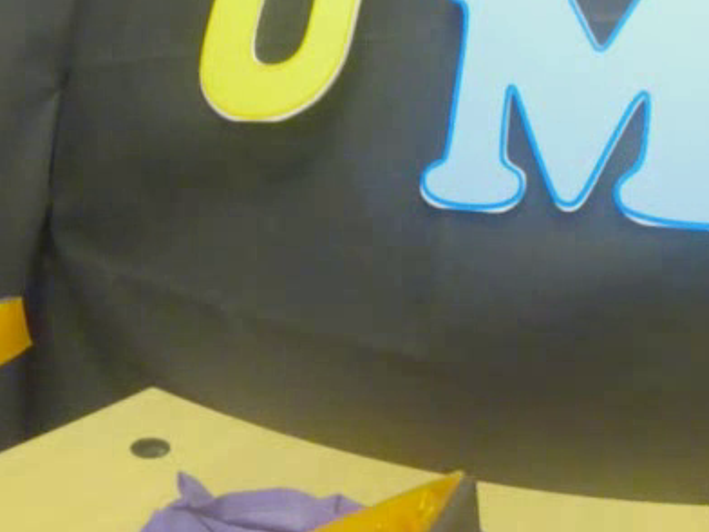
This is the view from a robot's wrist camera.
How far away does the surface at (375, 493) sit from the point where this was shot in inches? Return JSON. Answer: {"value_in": 25.0}
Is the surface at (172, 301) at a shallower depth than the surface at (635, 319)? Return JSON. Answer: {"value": false}
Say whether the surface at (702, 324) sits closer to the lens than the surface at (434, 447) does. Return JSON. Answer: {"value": true}
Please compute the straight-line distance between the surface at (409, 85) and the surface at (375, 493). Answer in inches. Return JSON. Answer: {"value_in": 20.2}
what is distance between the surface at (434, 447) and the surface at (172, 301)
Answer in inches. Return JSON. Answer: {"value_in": 17.8}
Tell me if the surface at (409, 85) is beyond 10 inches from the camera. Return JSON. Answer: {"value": true}
